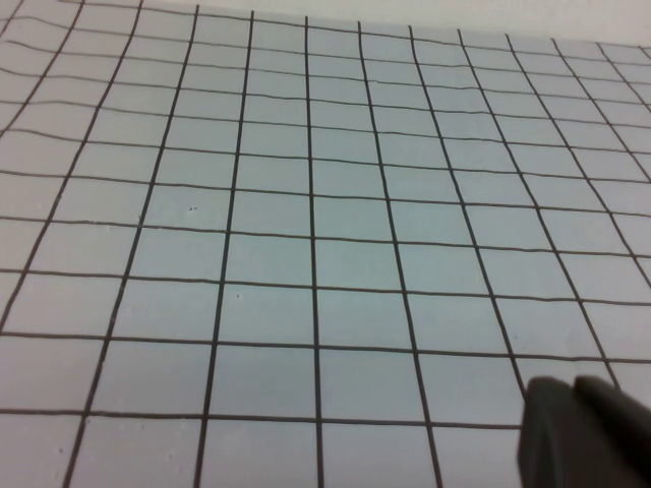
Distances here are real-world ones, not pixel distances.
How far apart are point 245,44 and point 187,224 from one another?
9.51 inches

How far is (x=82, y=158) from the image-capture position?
40.2 centimetres

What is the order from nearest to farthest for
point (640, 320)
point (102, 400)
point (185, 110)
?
point (102, 400), point (640, 320), point (185, 110)

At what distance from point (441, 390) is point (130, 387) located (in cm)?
15.0

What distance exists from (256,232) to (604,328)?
21.0 centimetres

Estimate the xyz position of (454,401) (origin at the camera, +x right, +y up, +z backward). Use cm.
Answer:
(6.5, -7.1, -30.7)

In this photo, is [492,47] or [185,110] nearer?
[185,110]

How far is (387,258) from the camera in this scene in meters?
0.373

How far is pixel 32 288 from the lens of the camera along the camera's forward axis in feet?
1.052

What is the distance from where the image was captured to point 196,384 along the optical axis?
293mm

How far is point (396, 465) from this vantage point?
10.94 inches

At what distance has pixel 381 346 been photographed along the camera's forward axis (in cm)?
32.5

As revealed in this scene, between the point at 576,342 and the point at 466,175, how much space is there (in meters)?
0.152

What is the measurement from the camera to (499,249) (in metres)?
0.394

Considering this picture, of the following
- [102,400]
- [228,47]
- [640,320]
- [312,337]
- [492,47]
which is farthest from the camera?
[492,47]

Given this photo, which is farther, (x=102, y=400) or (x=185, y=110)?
(x=185, y=110)

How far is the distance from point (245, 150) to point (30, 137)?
0.461 ft

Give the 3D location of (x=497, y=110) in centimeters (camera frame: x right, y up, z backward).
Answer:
(14.7, 12.4, -52.3)

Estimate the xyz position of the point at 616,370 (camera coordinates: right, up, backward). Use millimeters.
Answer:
(158, -61, -336)

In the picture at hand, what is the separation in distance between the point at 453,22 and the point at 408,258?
1.148ft

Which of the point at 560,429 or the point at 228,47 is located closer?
the point at 560,429

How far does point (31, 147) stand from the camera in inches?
15.83

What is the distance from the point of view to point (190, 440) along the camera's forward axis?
27.3 cm
